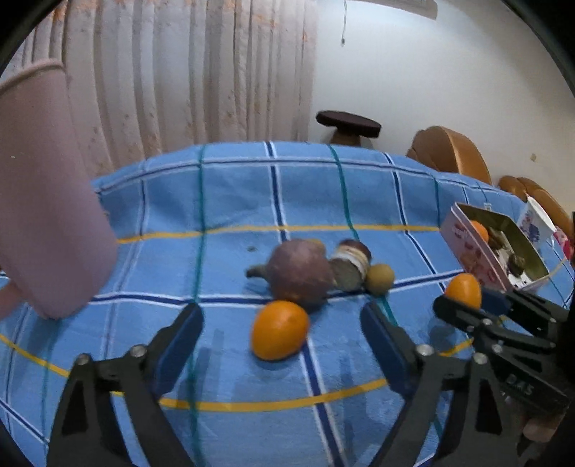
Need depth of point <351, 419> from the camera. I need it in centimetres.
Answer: 10.1 centimetres
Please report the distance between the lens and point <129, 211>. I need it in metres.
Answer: 0.216 metres
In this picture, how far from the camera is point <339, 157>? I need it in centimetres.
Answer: 24.2 centimetres
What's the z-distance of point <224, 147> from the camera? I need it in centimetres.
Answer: 23.6 centimetres
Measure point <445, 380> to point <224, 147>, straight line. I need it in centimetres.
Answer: 27.8 centimetres
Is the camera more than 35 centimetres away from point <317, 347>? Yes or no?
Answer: No
